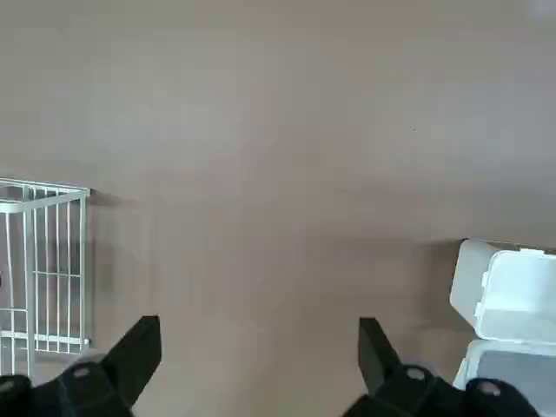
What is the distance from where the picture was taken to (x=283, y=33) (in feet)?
1.827

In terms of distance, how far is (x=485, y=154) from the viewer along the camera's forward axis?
0.589 metres

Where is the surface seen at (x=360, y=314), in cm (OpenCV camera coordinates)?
(15.6, 19.3, 64.4)

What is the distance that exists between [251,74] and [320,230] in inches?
11.70

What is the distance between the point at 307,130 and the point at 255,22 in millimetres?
196

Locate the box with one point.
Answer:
(512, 290)

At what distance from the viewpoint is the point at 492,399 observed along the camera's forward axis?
0.083 metres

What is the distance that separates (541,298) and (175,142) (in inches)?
28.75

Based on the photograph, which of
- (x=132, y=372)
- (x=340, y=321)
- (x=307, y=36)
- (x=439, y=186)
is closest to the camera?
(x=132, y=372)

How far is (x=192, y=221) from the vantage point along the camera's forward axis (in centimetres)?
61.4

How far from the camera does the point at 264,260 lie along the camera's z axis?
626 millimetres

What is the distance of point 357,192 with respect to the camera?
1.979 feet

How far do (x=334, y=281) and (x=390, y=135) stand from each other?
283mm

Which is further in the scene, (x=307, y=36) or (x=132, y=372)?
(x=307, y=36)

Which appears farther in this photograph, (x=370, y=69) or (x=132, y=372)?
(x=370, y=69)

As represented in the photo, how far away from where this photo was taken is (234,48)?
0.561 meters

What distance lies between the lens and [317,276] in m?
0.631

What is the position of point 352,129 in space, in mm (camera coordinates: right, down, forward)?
(126, -146, 584)
